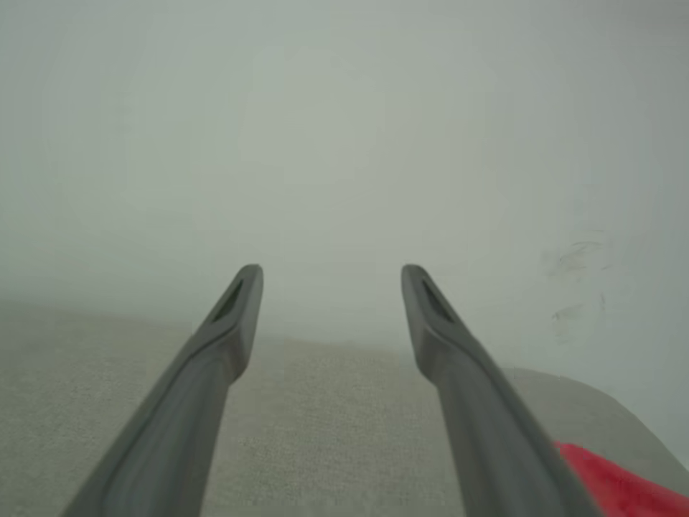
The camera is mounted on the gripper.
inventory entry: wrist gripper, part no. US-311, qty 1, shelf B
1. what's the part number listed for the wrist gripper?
the part number is US-311.
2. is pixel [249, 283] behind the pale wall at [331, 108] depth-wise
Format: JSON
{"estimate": false}
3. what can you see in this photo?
two gripper fingers, a pale wall, a grey surface and part of something red
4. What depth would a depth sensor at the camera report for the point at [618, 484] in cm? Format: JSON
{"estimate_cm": 25.9}
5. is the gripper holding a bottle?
no, there's nothing between the gripper's fingers.
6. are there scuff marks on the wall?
yes, there are a few faint scuffs on the right side of the wall.
